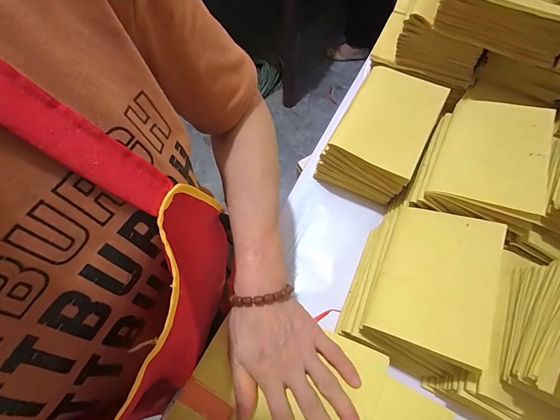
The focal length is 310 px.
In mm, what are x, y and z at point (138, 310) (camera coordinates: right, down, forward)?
(-93, 66, 202)

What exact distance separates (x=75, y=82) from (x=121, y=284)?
11.0 centimetres

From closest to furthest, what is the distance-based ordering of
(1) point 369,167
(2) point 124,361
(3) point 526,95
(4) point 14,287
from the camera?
1. (4) point 14,287
2. (2) point 124,361
3. (1) point 369,167
4. (3) point 526,95

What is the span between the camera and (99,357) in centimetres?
18.4

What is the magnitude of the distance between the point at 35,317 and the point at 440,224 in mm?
376

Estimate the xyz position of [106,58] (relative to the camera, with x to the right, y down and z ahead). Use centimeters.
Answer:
(-9.0, -7.9, 16.1)

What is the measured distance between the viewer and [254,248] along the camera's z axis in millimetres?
290

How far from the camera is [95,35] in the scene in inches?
6.11

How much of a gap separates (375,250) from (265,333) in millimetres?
193

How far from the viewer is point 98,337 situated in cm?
17.9

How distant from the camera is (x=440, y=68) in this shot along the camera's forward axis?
0.487 m

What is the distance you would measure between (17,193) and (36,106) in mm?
39

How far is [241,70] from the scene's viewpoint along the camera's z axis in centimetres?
28.3

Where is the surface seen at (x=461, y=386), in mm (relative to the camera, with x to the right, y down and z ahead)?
(185, 180, 315)

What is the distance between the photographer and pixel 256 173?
0.305 metres

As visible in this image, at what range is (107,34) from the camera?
0.159 meters

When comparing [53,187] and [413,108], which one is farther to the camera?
[413,108]

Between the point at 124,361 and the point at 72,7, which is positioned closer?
the point at 72,7

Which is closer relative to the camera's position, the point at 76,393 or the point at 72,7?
the point at 72,7

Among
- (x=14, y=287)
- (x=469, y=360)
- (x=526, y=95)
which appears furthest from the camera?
(x=526, y=95)

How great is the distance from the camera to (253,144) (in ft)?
1.014

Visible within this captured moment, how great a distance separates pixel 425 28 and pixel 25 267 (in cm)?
52.8

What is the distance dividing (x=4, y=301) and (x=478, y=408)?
1.507 ft
